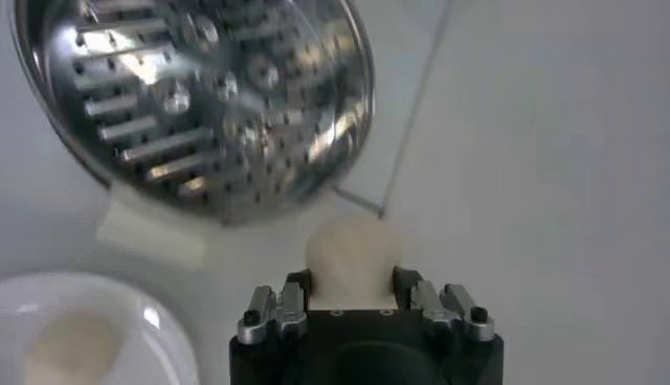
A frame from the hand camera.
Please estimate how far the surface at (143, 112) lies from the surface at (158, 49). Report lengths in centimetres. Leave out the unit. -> 6.5
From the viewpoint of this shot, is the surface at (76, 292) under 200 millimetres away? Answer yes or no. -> No
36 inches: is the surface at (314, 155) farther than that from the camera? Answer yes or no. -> No
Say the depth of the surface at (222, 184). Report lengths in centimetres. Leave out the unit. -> 35.5
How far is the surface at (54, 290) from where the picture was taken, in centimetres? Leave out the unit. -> 37.0
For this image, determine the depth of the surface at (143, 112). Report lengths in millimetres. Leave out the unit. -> 317
